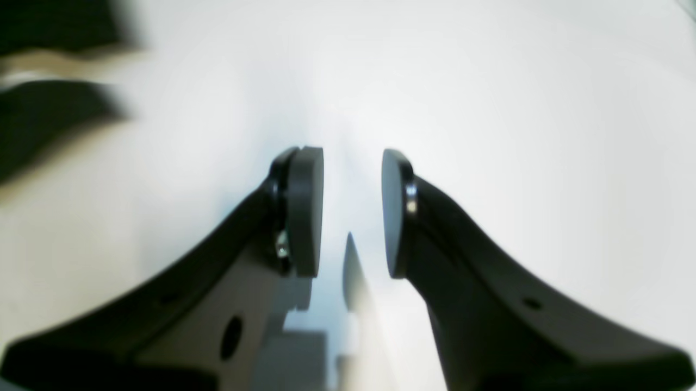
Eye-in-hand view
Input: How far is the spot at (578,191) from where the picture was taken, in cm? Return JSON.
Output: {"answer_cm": 22.3}
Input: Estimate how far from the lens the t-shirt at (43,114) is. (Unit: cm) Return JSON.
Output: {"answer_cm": 19.0}
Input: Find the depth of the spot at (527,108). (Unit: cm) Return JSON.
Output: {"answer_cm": 23.1}
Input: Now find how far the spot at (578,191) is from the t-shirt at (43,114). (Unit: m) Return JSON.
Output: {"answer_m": 0.375}
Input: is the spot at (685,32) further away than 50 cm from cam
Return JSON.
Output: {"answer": false}
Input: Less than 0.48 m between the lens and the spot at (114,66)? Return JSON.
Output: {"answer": true}
